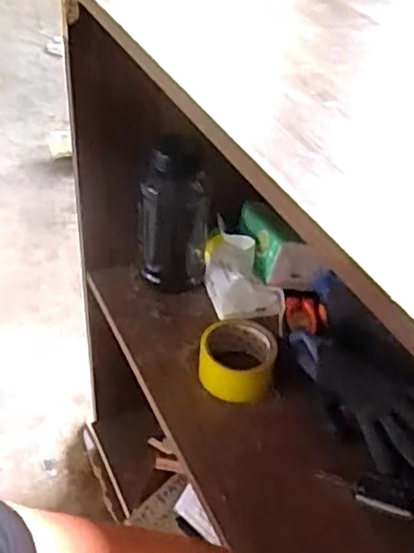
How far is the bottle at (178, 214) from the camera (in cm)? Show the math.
Edge pixels: (174, 135), (174, 292)
Actual size: about 21.4 cm
Size in pixels = 292 - 135 = 157 px
Focal length: about 640 px
Distance = focal length * actual size / size in pixels = 640 * 21.4 / 157 = 87.2 cm
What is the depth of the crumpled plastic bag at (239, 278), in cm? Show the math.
Edge pixels: (243, 235), (243, 319)
Actual size: about 12.0 cm
Size in pixels = 319 - 235 = 84 px
Distance = focal length * actual size / size in pixels = 640 * 12.0 / 84 = 91.4 cm
